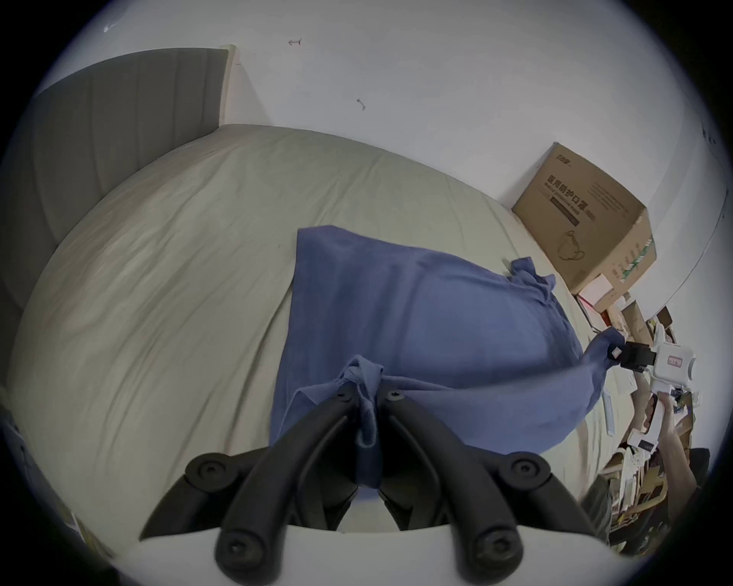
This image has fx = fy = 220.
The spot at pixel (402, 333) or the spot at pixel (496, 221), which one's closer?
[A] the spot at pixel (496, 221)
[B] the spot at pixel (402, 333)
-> B
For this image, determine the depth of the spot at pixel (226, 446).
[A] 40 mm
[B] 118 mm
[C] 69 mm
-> B
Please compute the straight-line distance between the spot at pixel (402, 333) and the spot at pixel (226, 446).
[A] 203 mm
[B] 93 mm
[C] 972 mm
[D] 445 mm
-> A
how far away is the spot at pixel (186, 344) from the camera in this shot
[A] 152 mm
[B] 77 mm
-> A
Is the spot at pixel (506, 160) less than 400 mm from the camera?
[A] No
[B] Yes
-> A
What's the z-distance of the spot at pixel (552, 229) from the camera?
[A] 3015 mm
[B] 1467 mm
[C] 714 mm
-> C
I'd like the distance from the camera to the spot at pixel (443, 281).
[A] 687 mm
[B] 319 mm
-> B
